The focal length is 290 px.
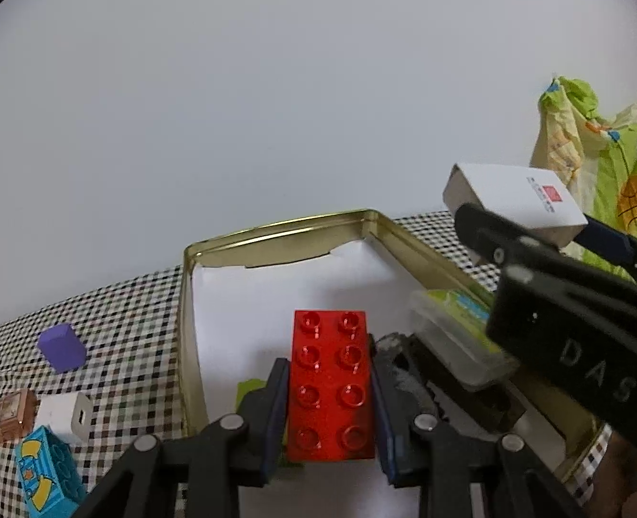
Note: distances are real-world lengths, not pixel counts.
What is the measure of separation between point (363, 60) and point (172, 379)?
39.1 cm

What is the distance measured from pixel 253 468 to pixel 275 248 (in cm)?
25.6

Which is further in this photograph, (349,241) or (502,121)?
(502,121)

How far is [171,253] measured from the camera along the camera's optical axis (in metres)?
0.35

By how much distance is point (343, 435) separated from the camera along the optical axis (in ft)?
0.30

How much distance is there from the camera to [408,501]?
115 mm

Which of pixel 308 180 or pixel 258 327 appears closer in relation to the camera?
pixel 258 327

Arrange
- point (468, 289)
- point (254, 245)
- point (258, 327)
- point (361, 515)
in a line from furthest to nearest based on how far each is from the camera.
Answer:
1. point (254, 245)
2. point (258, 327)
3. point (468, 289)
4. point (361, 515)

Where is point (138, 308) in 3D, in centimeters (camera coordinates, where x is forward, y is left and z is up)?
(26.7, 19.2, -4.8)

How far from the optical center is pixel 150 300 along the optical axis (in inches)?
10.92

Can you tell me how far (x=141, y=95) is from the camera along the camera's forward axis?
0.804 ft

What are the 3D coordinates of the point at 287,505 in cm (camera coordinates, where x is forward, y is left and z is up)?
(11.6, 1.8, -13.1)

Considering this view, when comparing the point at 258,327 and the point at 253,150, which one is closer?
the point at 258,327

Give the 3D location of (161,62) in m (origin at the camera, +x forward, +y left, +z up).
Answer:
(0.233, 0.170, 0.218)

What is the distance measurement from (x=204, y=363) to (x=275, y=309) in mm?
79

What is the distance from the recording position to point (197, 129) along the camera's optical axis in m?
0.29

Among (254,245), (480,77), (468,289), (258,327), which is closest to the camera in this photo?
(468,289)

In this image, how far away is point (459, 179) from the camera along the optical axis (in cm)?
13.1

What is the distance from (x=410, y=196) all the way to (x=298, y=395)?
0.39 meters

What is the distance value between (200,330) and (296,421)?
164 mm

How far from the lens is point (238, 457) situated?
6.4 centimetres

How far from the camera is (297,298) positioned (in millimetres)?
263

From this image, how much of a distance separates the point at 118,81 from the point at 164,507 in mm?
365
